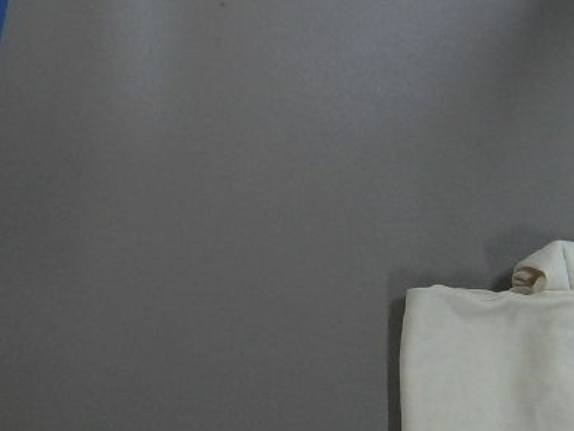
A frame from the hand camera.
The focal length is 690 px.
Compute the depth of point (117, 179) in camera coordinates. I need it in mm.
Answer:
345
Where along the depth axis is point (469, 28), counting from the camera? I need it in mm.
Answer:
432
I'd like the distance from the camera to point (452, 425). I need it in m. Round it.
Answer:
0.35
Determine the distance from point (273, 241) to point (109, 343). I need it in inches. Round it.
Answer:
4
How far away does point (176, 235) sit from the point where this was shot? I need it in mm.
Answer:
346
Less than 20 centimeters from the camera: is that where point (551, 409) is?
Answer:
Nope.
